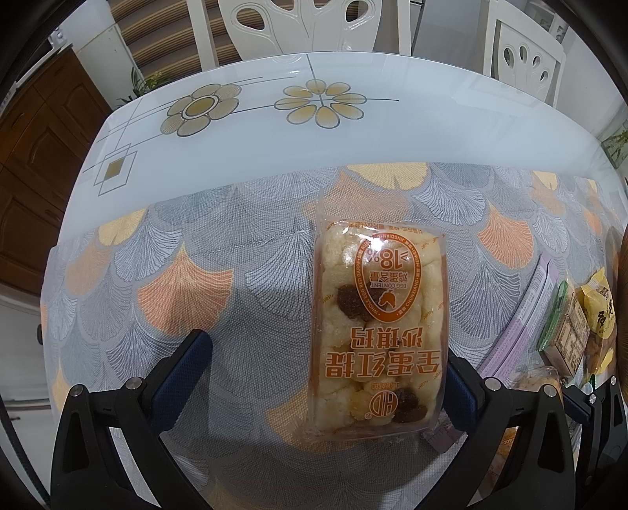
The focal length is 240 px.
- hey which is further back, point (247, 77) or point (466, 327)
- Farther: point (247, 77)
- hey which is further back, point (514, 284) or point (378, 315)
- Farther: point (514, 284)
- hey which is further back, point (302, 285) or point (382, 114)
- Farther: point (382, 114)
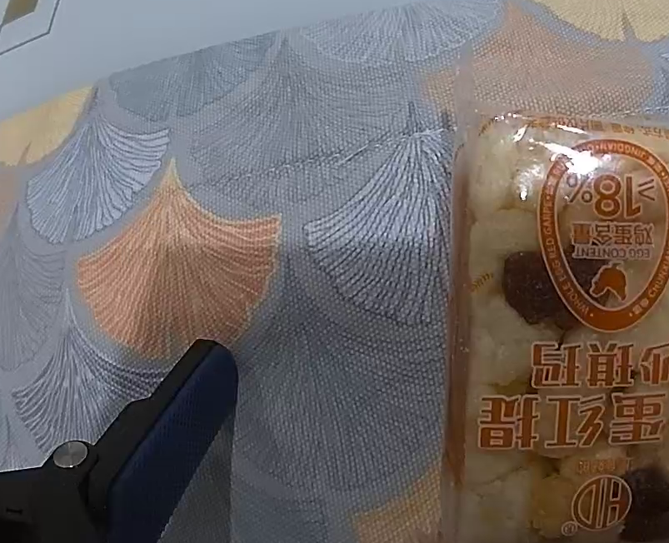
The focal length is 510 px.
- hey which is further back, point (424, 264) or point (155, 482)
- Farther: point (424, 264)
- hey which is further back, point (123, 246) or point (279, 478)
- Farther: point (123, 246)
